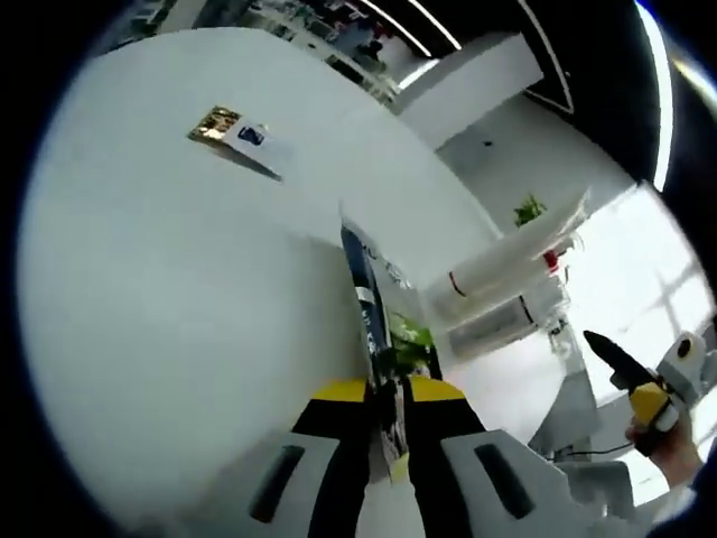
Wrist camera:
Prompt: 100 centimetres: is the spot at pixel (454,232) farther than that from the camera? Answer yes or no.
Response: no

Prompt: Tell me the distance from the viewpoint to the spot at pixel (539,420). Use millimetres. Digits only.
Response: 326

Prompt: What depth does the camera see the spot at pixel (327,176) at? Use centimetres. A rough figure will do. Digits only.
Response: 21

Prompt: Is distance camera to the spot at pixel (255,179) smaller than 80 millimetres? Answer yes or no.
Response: no

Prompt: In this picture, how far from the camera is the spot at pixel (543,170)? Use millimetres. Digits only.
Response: 2050

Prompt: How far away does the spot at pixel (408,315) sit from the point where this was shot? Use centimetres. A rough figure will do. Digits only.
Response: 18

